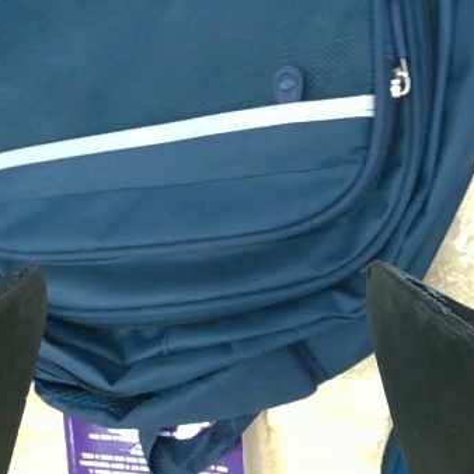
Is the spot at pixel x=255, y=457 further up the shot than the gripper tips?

no

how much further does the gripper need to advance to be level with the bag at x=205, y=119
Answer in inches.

roughly 4.5 inches

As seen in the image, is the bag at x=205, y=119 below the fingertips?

no

